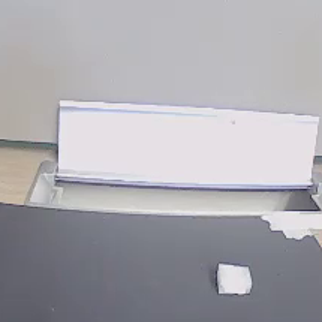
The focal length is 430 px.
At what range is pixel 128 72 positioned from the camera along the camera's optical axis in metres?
0.472

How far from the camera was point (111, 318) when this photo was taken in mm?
266

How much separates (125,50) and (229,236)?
0.232 m

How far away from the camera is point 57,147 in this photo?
0.521 m

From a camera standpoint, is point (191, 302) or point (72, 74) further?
point (72, 74)

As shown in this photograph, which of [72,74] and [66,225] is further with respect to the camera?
[72,74]

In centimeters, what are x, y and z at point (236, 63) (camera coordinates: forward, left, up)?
(47.4, -8.5, 11.0)

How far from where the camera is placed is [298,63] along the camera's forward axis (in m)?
0.477

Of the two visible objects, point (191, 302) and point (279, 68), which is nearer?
point (191, 302)

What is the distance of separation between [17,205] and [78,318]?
16.5cm

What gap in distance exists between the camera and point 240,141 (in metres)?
0.491

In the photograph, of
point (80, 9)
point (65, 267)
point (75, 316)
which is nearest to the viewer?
point (75, 316)

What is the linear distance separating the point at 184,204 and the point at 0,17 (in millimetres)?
306

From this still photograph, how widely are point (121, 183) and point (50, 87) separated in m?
0.138

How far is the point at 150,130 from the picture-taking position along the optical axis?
48.1 cm

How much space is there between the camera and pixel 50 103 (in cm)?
48.1

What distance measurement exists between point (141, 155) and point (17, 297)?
258 mm

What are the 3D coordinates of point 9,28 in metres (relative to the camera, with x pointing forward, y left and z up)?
(0.442, 0.177, 0.148)

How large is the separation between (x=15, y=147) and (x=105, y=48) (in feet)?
0.590

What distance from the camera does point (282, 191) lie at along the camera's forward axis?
1.671 ft

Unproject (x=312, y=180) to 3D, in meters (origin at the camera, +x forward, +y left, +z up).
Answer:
(0.514, -0.191, -0.027)

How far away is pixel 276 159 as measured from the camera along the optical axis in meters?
0.500

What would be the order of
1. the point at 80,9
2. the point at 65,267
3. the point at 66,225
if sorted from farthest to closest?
the point at 80,9
the point at 66,225
the point at 65,267
